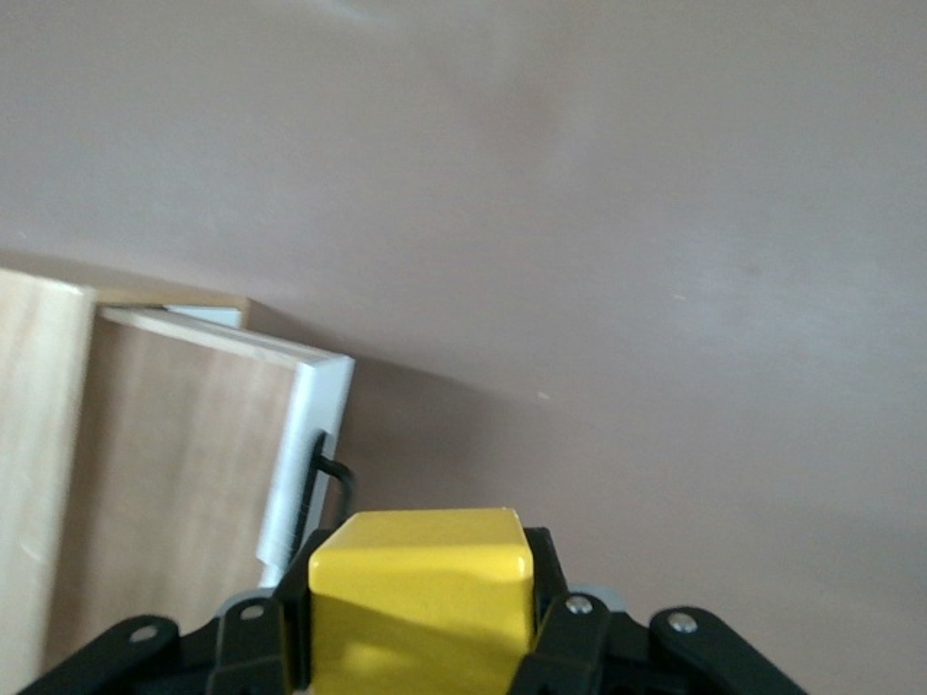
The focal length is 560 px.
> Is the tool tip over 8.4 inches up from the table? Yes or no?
yes
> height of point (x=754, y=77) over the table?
0.0 inches
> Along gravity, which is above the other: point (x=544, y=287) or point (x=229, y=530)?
point (x=229, y=530)
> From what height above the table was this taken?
20.6 inches
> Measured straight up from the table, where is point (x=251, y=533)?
4.8 inches
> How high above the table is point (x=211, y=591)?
4.9 inches
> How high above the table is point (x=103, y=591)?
5.1 inches
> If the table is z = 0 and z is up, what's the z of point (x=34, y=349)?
8.0 inches
